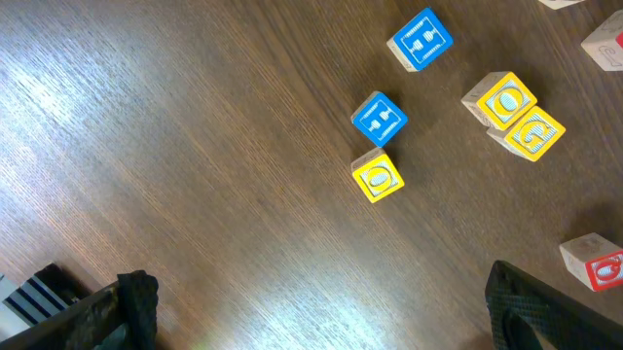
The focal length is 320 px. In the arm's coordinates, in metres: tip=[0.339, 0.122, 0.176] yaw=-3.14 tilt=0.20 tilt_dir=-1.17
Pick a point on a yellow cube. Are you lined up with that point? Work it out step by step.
Yellow cube: at (373, 169)
Where the gripper would land: (328, 157)
Offset right in the picture ≈ 0.035 m
Offset up in the picture ≈ -0.002 m
Picture right, in the arm's axes = (cos(yaw), sin(yaw)) = (cos(-3.14), sin(-3.14)) = (-1.000, -0.002)
Picture up, in the arm's axes = (-sin(yaw), cos(yaw)) = (0.002, -1.000)
Move = offset right × picture right + offset up × picture up = 0.035 × (-1.000, -0.002) + (-0.002) × (0.002, -1.000) = (-0.035, 0.002) m
Target = tip + move = (0.339, 0.122) + (-0.035, 0.002) = (0.304, 0.124) m
Distance to move = √((-0.035)² + 0.002²) = 0.035 m
Lined up (within 0.02 m)? 0.035 ≥ 0.02, so no
